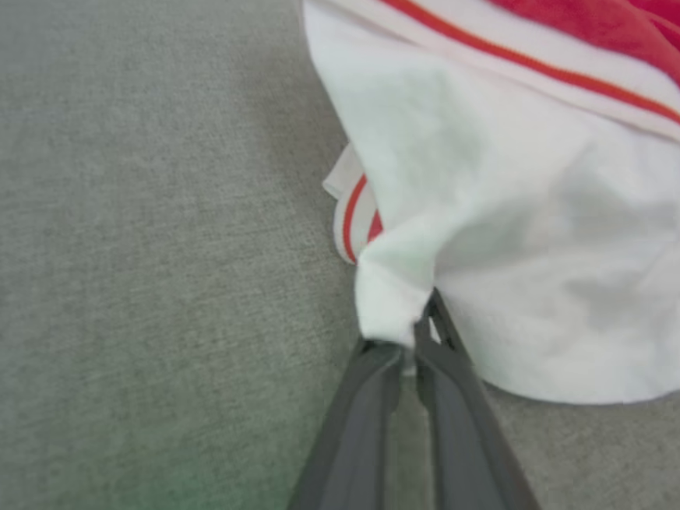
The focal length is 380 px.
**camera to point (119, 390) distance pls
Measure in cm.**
9.5 cm

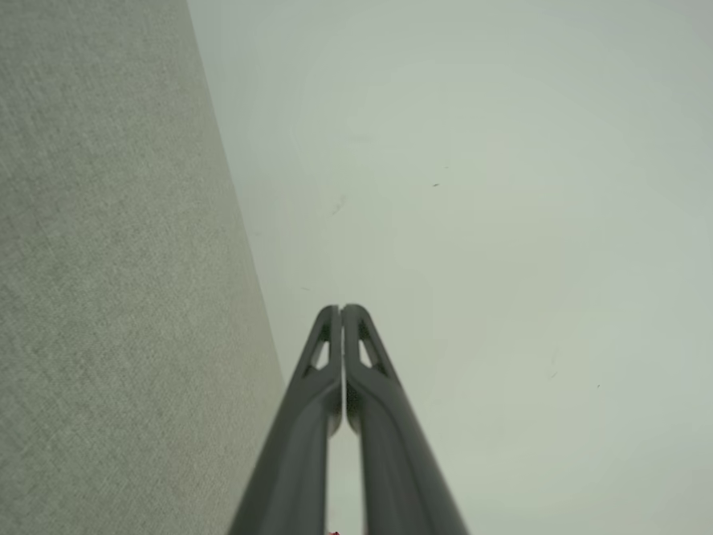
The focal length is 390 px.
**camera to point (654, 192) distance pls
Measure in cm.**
67.7 cm

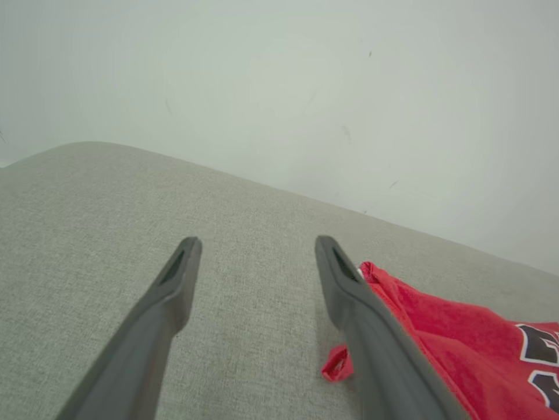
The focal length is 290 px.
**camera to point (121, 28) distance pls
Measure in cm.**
60.0 cm

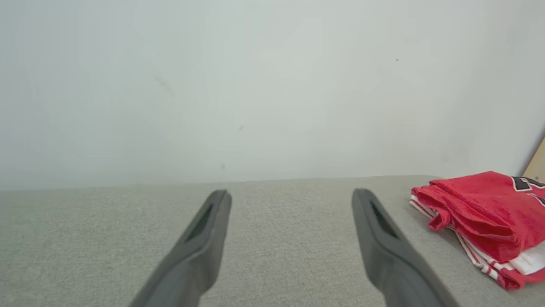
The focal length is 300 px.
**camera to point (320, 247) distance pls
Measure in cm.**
30.8 cm

